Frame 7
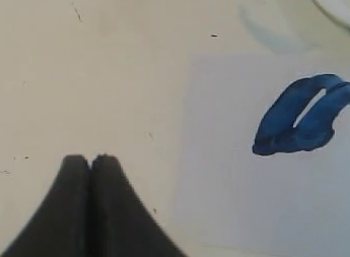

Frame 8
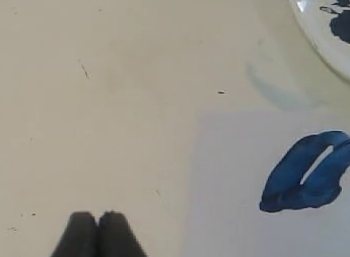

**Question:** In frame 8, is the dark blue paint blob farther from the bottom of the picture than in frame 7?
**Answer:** no

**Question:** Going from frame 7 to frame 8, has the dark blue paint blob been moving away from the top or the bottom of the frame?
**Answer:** the top

